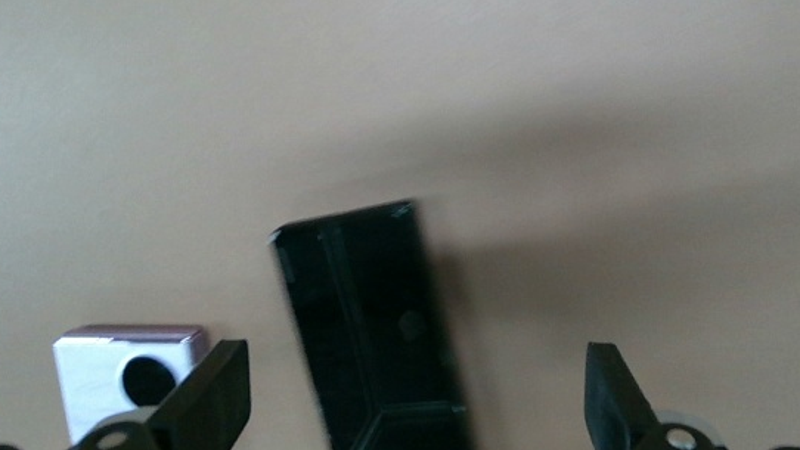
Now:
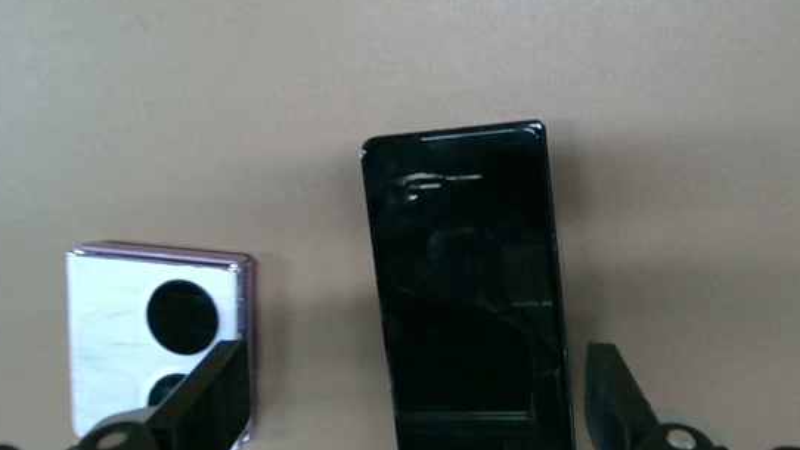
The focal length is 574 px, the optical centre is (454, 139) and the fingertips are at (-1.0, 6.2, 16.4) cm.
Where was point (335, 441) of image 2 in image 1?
out of view
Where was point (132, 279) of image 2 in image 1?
[106, 359]
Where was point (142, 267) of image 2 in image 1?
[113, 348]
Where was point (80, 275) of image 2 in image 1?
[66, 359]
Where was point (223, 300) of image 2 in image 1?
[179, 368]
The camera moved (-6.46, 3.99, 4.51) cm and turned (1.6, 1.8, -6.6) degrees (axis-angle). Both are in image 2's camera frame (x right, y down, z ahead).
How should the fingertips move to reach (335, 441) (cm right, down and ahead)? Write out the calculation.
Match in image 1: out of view, so can't triangulate
Depth by eye ≈ 24.7 cm
Right of the camera ≈ -5.2 cm
Down from the camera ≈ 13.2 cm
Offset = (right, down, depth) − fingertips = (-5.2, 13.2, 24.7) − (-1.0, 6.2, 16.4) = (-4.2, 7.0, 8.3) cm
Would the fingertips close on that exact spot? no
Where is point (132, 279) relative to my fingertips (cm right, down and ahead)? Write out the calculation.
Match in image 1: (106, 359)
Lens distortion: small
Without the rotation = (106, 359) rotated by (-1.6, -1.8, 6.6) degrees = (52, 338)
Parallax in x = 52 − 132 = -80 px
Pixels from centre = 52 − 454 = -402 px
Depth = (focal length × move right − pixels from centre × move ahead) ÷ parallax = (574 × (-6.46) − (-402) × 4.51) ÷ (-80) = (-3708.04 − (-1813.02)) ÷ (-80) = -1895.02 ÷ (-80) = 23.7 cm
Right of the camera ≈ -13.4 cm
Down from the camera ≈ 5.9 cm
Offset = (right, down, depth) − fingertips = (-13.4, 5.9, 23.7) − (-1.0, 6.2, 16.4) = (-12.4, -0.3, 7.3) cm
Would the fingertips close on that exact spot? no
